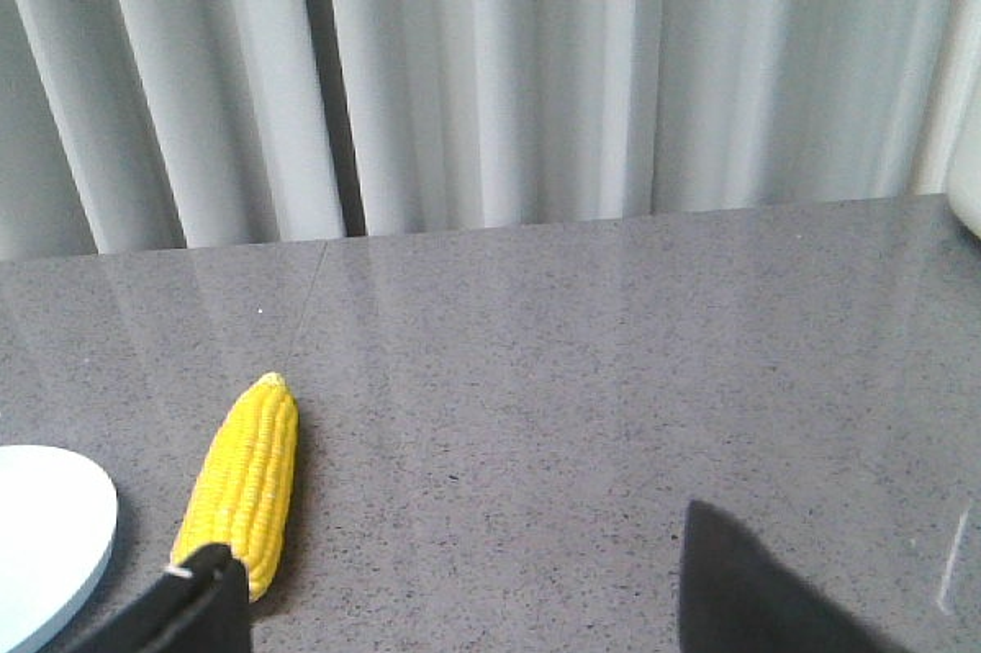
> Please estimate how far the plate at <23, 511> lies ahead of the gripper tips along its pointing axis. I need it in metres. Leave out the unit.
0.307
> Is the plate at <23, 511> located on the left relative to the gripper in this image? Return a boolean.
True
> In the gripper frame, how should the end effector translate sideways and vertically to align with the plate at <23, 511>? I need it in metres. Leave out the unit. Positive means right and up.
[-0.250, -0.165]
